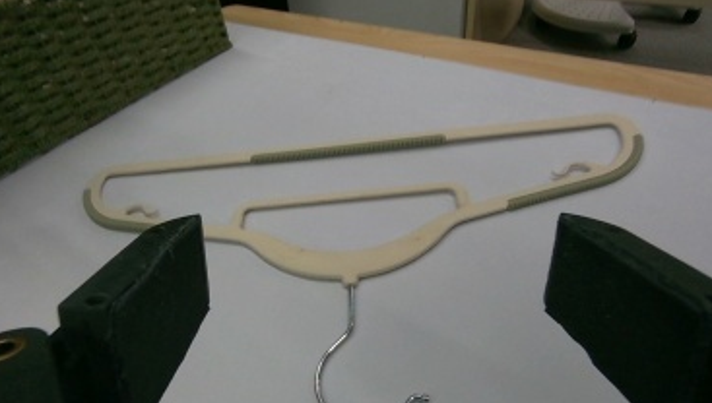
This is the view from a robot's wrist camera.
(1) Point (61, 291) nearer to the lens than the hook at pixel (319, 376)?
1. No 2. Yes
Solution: 1
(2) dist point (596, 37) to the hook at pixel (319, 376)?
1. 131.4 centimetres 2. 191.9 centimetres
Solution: 2
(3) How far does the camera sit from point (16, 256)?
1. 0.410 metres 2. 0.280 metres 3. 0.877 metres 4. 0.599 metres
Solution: 2
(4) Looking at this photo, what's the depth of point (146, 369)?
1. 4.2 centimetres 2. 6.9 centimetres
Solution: 2
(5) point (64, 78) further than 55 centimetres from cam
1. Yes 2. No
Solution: 2
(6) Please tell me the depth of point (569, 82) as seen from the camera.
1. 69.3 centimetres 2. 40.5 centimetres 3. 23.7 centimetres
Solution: 2
